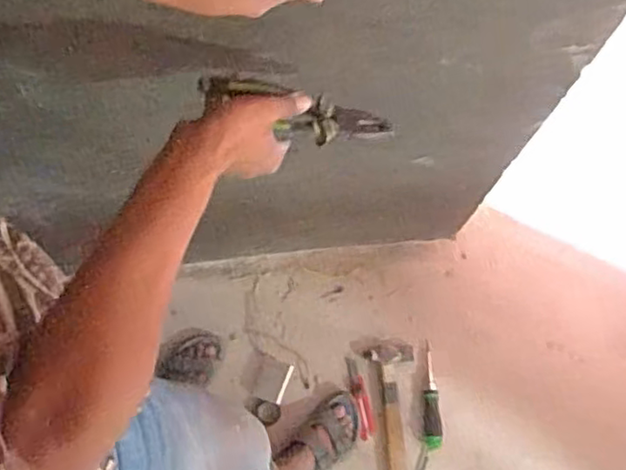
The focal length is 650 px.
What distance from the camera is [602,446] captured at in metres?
1.396

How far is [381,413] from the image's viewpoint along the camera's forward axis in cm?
141.0

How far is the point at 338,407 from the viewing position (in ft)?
4.593

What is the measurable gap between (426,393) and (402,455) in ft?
0.466

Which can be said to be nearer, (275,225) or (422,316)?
(275,225)

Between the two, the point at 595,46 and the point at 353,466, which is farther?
the point at 353,466

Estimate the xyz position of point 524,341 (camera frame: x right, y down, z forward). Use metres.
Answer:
(0.475, 0.240, 1.457)

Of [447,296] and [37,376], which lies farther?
[447,296]

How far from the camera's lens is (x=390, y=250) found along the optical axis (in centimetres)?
152.0

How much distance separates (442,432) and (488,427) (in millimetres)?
108

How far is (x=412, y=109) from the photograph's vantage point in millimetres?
817

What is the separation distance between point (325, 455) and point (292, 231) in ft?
1.566

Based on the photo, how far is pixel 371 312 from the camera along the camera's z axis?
4.834 ft

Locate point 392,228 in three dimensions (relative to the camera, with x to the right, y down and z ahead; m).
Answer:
(0.157, -0.013, 1.293)

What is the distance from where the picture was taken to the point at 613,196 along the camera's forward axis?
1.714 metres

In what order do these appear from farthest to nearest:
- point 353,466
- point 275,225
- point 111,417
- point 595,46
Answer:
point 353,466 → point 275,225 → point 595,46 → point 111,417

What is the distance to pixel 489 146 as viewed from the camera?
93.7 centimetres

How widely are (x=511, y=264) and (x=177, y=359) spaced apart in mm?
781

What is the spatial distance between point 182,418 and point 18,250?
24.6 cm

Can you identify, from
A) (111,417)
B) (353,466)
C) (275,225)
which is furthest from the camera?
(353,466)

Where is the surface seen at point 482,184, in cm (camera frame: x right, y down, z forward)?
(28.2, -8.3, 108.3)

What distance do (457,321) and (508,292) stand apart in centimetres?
13.3

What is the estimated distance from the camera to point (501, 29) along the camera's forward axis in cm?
65.4
